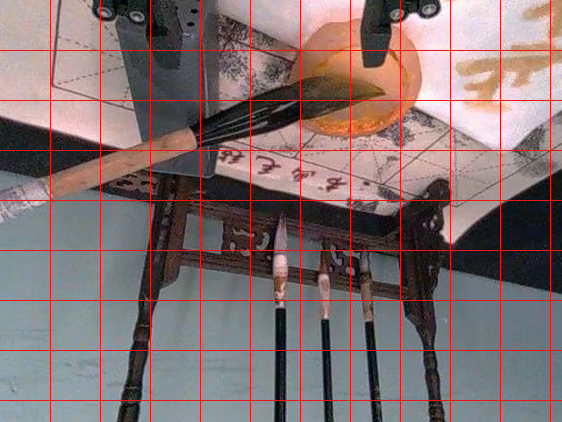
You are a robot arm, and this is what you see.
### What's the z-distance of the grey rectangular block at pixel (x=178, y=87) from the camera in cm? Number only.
25.5

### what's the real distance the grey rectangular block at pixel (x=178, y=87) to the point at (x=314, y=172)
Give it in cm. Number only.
20.3

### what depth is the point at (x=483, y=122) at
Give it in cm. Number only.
36.5

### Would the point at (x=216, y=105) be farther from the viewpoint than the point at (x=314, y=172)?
no

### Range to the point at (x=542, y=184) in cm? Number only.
45.7

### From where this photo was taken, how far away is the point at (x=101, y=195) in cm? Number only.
47.6

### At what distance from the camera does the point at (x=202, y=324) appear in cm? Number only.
46.3

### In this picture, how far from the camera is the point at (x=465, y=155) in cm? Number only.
41.2

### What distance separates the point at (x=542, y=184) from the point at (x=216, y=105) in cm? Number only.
34.3

